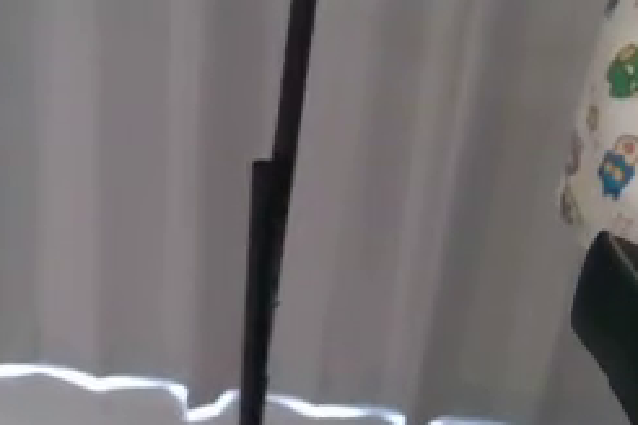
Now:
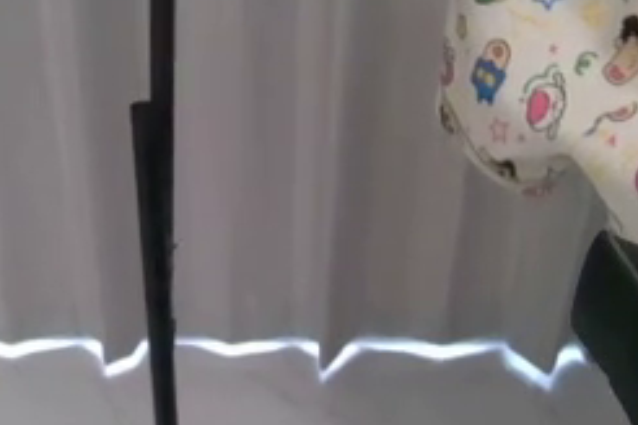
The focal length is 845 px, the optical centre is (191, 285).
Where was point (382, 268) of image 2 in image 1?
[479, 349]
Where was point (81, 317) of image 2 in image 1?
[170, 360]
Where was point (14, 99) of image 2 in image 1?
[133, 142]
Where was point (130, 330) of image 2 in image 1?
[218, 379]
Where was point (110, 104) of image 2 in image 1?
[229, 160]
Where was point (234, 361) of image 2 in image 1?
[316, 423]
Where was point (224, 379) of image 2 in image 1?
out of view
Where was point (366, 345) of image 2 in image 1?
[453, 424]
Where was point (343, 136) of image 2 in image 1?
[454, 212]
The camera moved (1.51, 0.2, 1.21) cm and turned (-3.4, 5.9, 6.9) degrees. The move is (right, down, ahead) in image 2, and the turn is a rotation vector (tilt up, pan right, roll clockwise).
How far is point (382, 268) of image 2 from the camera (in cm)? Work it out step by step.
In image 1: (479, 349)
Lens distortion: small
Without the rotation = (479, 349) rotated by (3.4, -5.9, -6.9) degrees = (387, 269)
Parallax in x = 387 - 382 = 5 px, too small to triangulate
Estimated depth: about 159.3 cm
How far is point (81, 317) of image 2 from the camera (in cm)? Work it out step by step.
In image 1: (170, 360)
Lens distortion: small
Without the rotation = (170, 360) rotated by (3.4, -5.9, -6.9) degrees = (89, 317)
Parallax in x = 89 - 81 = 8 px, too small to triangulate
Estimated depth: about 164.8 cm
